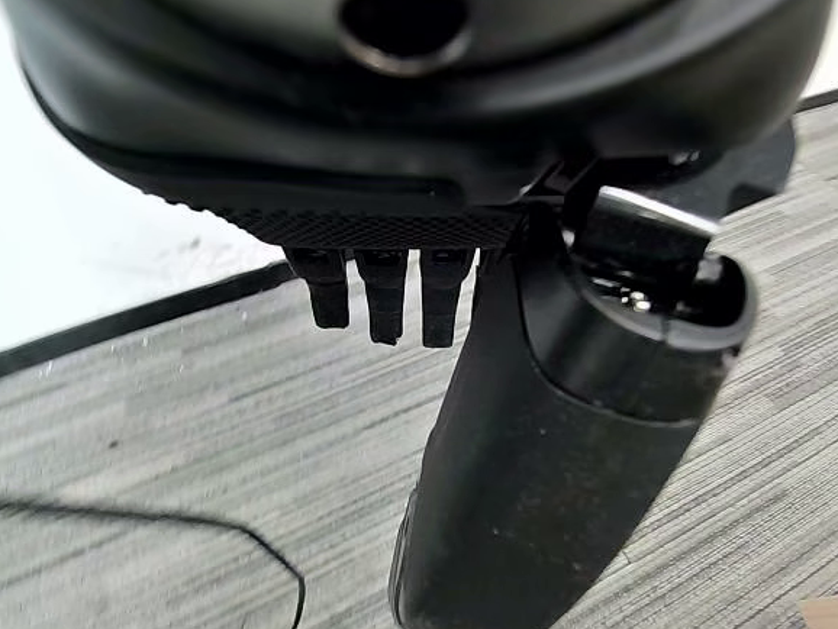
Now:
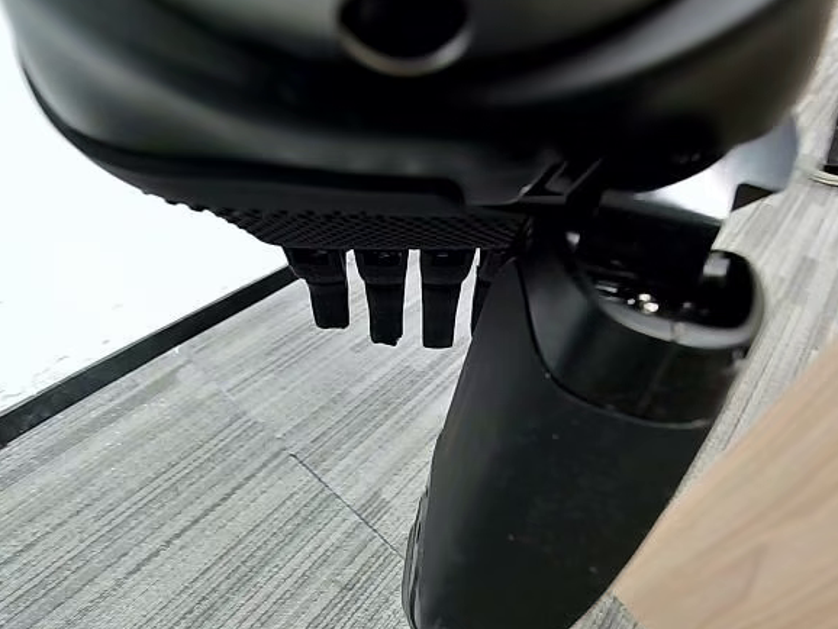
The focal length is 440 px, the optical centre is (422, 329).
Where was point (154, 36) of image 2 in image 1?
on the gripper
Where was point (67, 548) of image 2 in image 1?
[316, 391]
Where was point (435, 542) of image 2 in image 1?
on the gripper
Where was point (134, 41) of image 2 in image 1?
on the gripper
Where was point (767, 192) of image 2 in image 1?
on the gripper
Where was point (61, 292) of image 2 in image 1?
hidden
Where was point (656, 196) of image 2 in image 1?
moved
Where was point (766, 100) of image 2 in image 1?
on the gripper
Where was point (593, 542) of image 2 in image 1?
on the gripper
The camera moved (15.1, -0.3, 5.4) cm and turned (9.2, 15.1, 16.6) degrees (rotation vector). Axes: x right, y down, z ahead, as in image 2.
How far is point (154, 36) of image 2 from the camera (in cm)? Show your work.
Same point in image 1: it moves with the camera, so can't triangulate
Depth by eye ~ 4.4 cm
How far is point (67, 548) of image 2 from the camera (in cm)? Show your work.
Same point in image 1: (316, 391)
Lens distortion: small
Corrected for the turn = (316, 391) rotated by (-9.2, -15.1, -16.6) degrees = (213, 526)
Disparity in x = 213 - 67 = 146 px
Pixels from centre = 213 - 422 = -209 px
Depth = (focal length * move right - pixels from centre * move ahead) / disparity = (440 * 15.1 - (-209) * 5.4) / 146 = (6644 - (-1128.6)) / 146 = 7772.6 / 146 = 53.2 cm
